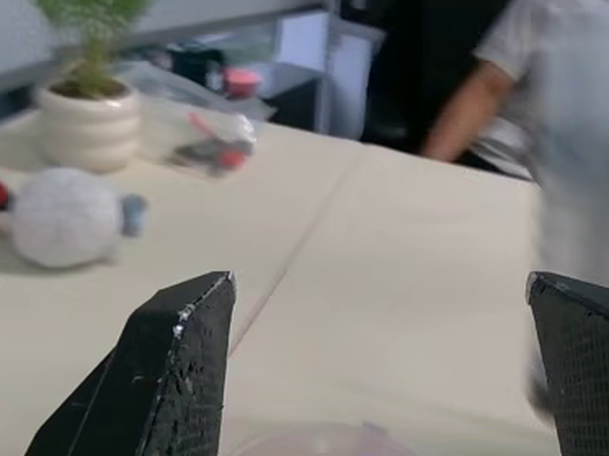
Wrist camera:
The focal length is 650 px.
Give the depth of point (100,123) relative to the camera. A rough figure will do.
About 24 inches.

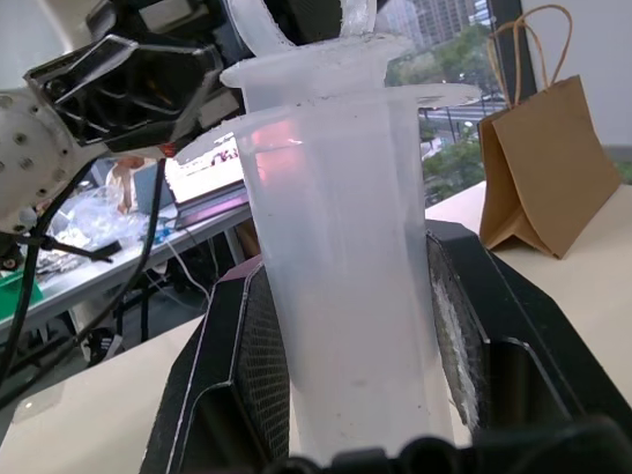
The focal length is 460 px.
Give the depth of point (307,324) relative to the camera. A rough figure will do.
About 3 inches.

